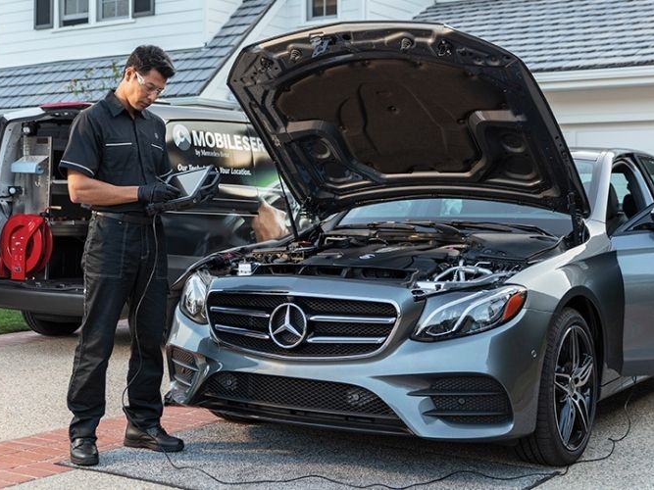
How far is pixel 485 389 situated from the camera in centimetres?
467

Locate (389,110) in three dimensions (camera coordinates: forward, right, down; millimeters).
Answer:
(5931, 357, -767)

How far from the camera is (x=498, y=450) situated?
5.37 meters

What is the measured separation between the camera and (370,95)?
5.84m

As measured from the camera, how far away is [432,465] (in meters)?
5.14

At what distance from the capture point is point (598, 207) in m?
5.92

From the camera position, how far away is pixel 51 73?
55.2 feet

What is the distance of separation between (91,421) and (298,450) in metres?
1.07

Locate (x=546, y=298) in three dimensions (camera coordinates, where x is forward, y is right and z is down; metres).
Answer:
(4.92, 1.04, 0.25)

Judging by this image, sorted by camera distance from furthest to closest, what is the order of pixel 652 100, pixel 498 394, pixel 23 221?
pixel 652 100 > pixel 23 221 > pixel 498 394

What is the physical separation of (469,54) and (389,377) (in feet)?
5.38

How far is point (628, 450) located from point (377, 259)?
1.67 metres

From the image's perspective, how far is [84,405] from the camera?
517 cm

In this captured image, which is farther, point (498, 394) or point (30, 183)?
point (30, 183)

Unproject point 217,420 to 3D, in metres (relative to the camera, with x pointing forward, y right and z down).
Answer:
(6.12, -0.64, 1.03)

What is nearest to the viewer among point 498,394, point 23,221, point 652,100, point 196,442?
point 498,394

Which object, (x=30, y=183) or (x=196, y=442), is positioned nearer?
(x=196, y=442)

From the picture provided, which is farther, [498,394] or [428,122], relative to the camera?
[428,122]

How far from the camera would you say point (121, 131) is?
5.20m

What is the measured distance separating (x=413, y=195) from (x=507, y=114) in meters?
1.14

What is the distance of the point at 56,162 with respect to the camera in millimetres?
8813

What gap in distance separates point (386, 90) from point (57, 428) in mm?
2686

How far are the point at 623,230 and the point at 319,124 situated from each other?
1.84m
